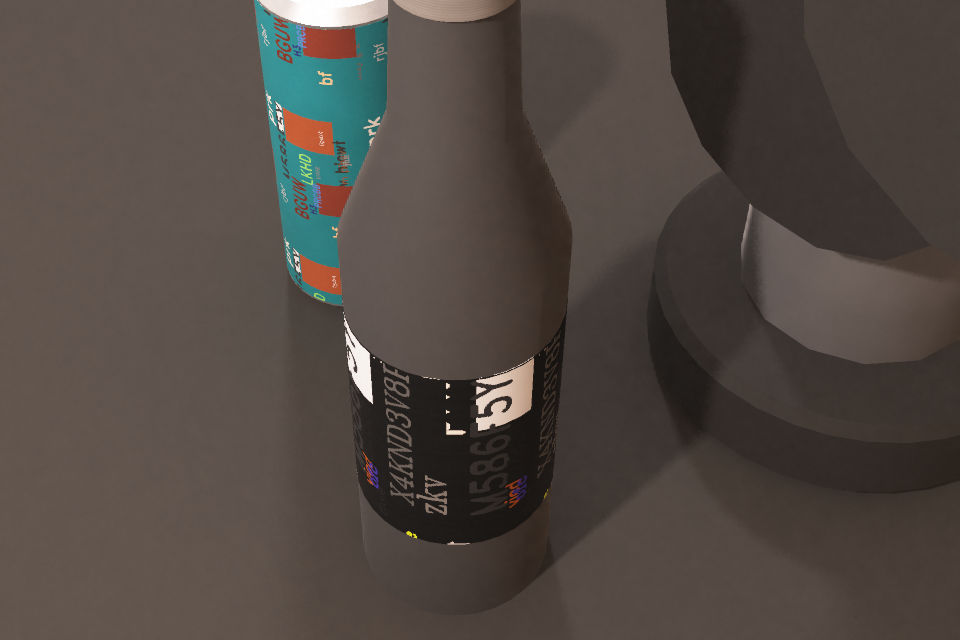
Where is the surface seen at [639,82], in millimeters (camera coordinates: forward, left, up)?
(627, -69, 103)

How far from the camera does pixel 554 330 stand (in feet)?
1.225

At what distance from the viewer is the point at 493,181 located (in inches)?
13.12

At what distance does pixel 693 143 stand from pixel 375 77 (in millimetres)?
189

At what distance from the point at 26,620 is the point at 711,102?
0.861 ft

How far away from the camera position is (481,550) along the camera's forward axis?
42.5cm

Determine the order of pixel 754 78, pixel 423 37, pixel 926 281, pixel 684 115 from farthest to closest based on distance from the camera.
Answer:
1. pixel 684 115
2. pixel 926 281
3. pixel 754 78
4. pixel 423 37

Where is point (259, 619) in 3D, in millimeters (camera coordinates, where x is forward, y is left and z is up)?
(449, 69, -93)

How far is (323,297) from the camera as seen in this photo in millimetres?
531

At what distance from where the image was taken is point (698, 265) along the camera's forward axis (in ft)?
1.655

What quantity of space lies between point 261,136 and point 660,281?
19.3 centimetres

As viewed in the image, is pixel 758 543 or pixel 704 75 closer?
pixel 704 75

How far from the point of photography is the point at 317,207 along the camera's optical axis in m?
0.496

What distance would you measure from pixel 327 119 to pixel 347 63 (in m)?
0.024

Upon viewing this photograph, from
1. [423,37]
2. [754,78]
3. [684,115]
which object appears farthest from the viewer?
[684,115]

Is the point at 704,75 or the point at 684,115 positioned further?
the point at 684,115

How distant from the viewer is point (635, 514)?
47.6 cm

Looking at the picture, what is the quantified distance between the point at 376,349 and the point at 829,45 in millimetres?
144

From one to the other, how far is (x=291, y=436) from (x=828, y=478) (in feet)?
0.595

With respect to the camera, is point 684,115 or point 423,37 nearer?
point 423,37

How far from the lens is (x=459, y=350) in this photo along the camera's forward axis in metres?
0.356

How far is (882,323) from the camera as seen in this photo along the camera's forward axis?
0.460 metres

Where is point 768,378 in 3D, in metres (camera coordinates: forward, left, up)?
(0.471, -0.094, -0.019)
